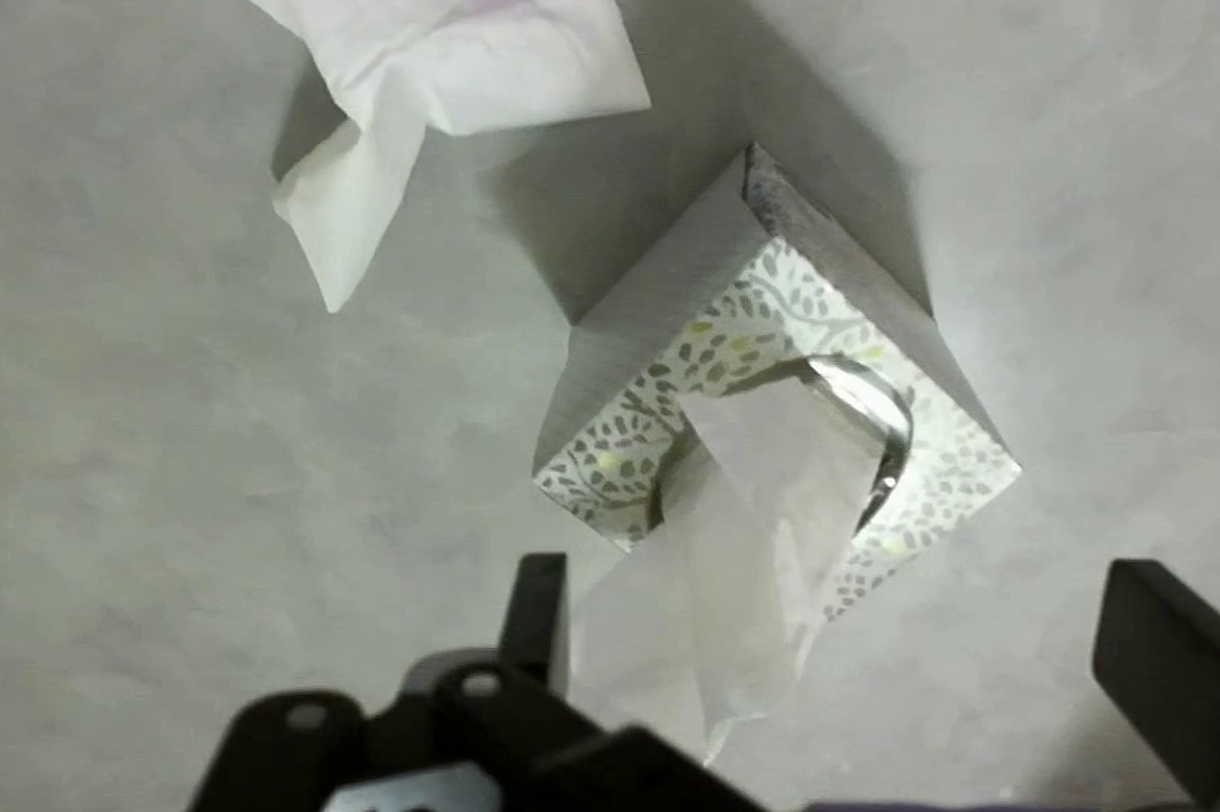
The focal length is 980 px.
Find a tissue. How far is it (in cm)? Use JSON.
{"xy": [459, 63], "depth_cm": 32.0}
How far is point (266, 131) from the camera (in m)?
0.395
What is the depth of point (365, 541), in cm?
49.3
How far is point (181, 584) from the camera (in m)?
0.513
